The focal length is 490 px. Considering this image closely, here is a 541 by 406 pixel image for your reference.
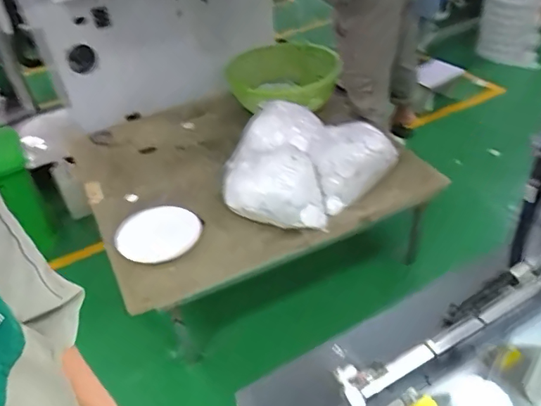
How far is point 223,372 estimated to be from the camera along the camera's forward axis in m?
1.582

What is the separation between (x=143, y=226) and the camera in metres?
1.622

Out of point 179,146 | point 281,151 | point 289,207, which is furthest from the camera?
point 179,146

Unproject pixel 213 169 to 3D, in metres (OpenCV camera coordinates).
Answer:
(-0.197, -0.114, 1.714)

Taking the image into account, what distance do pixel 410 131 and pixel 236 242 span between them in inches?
46.81

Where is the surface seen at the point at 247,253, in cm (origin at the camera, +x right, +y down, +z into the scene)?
(-6.7, 15.0, 145.3)

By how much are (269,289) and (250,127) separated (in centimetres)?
56.5

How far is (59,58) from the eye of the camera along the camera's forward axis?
2162 millimetres

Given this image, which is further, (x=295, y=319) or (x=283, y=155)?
(x=295, y=319)

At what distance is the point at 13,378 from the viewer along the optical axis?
24.5 centimetres

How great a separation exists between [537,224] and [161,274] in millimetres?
986

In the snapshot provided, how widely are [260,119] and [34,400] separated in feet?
4.901

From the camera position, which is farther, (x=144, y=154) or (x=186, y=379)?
(x=144, y=154)

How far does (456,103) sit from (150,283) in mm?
1830

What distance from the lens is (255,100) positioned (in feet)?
6.198

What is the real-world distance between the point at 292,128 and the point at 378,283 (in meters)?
0.614

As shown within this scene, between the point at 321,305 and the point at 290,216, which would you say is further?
the point at 321,305

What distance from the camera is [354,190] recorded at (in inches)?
65.87

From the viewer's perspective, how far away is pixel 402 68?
1911 mm

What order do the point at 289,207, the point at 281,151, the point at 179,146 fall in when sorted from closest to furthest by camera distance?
the point at 289,207
the point at 281,151
the point at 179,146

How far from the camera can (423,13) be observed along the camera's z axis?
227.5cm

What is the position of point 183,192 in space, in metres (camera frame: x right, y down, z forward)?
(-0.303, -0.036, 1.733)

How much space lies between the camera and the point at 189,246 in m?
1.556
